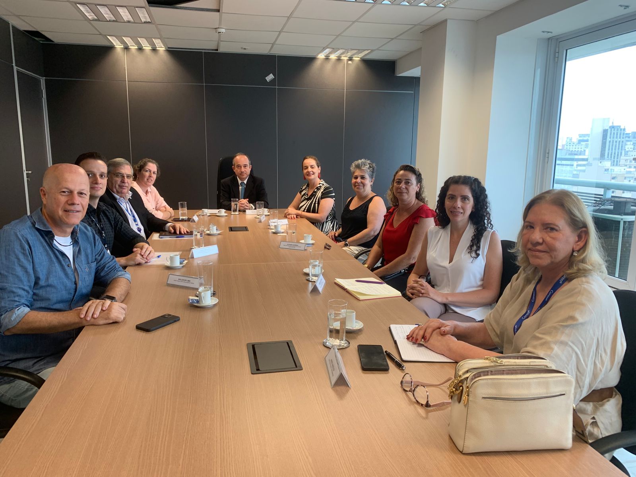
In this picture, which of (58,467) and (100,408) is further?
(100,408)

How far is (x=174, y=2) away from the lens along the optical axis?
4.89 m

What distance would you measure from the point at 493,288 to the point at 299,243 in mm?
1454

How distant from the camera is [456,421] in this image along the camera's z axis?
3.50ft

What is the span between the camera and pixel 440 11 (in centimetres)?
495

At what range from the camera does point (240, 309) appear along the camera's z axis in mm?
1987

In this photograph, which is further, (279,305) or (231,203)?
(231,203)

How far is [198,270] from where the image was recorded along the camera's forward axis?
2080mm

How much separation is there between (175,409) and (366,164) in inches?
140

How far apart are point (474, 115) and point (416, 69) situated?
212cm

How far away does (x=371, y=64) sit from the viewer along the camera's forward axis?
7.61m

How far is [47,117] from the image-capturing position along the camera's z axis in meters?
6.76

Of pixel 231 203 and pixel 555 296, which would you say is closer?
pixel 555 296

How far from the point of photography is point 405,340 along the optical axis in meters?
1.67

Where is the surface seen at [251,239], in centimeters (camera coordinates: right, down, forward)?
(-55, 1, 367)

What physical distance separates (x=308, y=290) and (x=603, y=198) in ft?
11.5

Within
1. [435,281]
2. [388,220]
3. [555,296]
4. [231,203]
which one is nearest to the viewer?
[555,296]

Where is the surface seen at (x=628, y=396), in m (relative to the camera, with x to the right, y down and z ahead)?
(1.00, 0.51, 1.44)

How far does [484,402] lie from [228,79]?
7112mm

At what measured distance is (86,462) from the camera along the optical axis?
1.00 metres

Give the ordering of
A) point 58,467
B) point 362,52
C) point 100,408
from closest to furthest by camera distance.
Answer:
1. point 58,467
2. point 100,408
3. point 362,52

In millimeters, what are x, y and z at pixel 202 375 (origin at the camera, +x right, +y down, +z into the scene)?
(-361, 430, 1392)

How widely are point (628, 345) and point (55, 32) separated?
7198mm
